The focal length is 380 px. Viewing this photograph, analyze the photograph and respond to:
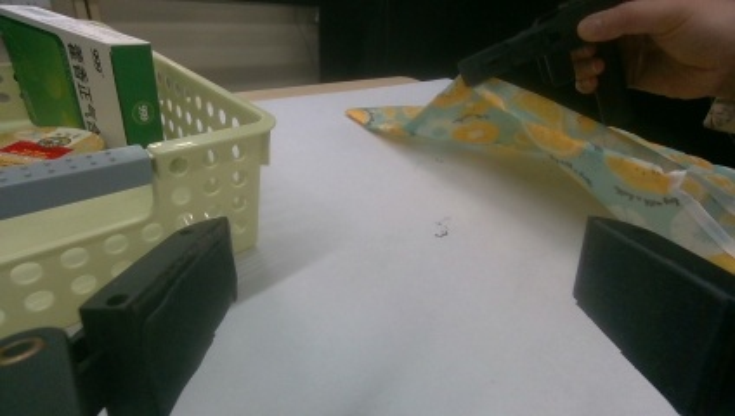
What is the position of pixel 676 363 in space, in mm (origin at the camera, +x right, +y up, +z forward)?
(54, -27, 66)

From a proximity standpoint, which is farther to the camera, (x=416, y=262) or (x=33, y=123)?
(x=33, y=123)

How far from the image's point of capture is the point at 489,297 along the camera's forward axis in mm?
225

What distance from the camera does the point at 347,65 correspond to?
4.881 ft

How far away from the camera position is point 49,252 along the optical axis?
144 mm

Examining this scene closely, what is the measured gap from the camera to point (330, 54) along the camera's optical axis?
1547 mm

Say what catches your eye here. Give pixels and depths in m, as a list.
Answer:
- bag (536, 122): 0.320 m

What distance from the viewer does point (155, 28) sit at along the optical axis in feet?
4.388

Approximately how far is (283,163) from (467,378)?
231 millimetres

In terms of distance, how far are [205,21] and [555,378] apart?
5.455ft

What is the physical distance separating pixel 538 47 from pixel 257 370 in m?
0.299

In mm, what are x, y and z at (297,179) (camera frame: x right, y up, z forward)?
(-58, 24, 312)

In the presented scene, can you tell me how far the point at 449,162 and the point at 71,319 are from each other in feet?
1.052

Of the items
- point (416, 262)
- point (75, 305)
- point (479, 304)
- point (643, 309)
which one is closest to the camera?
point (643, 309)

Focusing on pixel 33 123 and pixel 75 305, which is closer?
pixel 75 305

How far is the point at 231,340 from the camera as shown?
0.177m

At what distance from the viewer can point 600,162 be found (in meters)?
0.278

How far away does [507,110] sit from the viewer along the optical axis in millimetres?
331
